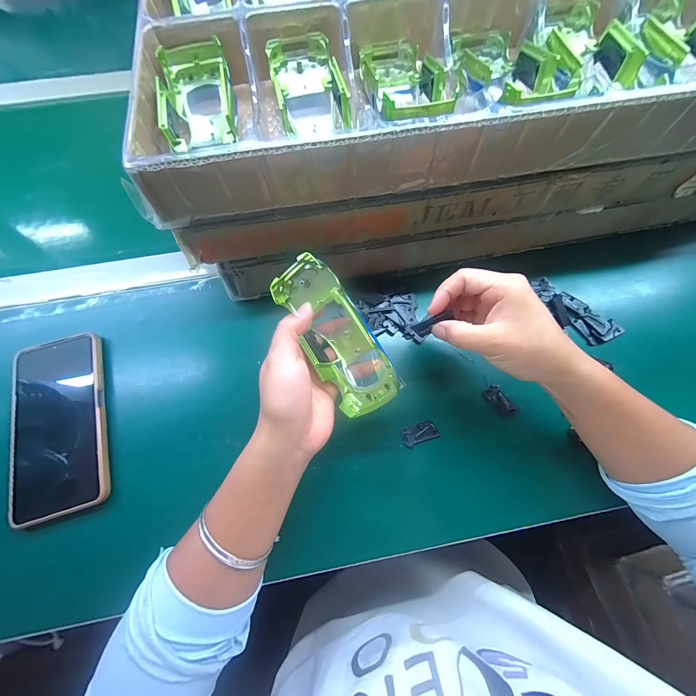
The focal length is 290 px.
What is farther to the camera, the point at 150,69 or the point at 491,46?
the point at 491,46

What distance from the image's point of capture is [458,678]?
19.4cm

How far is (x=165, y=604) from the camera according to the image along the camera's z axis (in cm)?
18.9

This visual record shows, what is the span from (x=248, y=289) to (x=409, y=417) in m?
0.209

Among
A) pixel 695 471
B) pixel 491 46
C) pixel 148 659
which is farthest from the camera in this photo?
pixel 491 46

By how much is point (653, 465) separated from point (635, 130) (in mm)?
249

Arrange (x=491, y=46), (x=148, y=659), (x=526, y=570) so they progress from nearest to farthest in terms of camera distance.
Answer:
(x=148, y=659) → (x=491, y=46) → (x=526, y=570)

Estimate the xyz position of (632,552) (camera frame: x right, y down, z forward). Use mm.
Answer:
(332, 239, 344)

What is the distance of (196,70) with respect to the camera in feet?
0.837

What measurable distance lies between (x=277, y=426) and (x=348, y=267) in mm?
182

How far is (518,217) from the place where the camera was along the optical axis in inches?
11.08

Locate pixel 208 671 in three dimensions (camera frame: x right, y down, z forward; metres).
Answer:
(-0.091, 0.211, 0.192)

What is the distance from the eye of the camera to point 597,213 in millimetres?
297

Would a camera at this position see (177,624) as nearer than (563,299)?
Yes

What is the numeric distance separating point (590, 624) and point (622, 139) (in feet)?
1.916

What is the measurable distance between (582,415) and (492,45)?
0.335 m

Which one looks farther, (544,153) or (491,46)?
(491,46)

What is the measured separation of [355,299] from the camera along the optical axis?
30.8 centimetres

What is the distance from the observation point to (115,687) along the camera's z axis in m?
0.178

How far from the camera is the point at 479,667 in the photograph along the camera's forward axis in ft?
0.628

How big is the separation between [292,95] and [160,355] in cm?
27.5

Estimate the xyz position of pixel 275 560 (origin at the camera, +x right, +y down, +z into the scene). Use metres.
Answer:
(-0.058, 0.172, 0.238)

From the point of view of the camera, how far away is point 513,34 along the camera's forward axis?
0.265 meters
